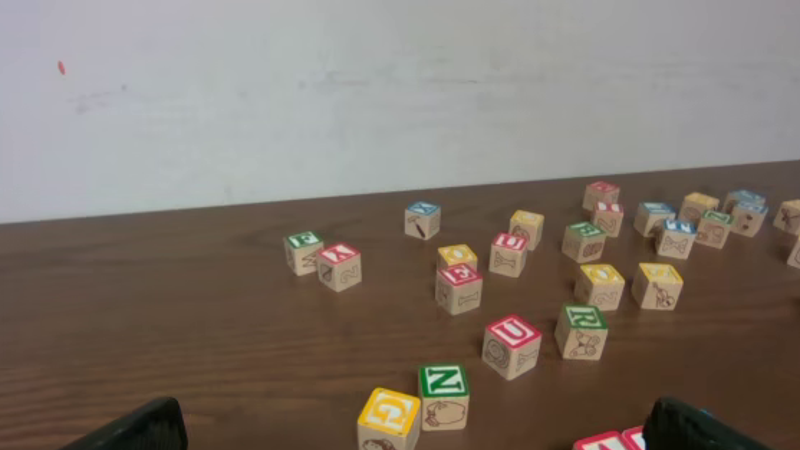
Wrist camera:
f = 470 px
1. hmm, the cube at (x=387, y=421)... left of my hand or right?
left
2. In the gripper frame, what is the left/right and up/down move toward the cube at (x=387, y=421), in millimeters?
13 millimeters to the left and 129 millimeters down
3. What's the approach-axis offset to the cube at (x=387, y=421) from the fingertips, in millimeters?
128 millimeters
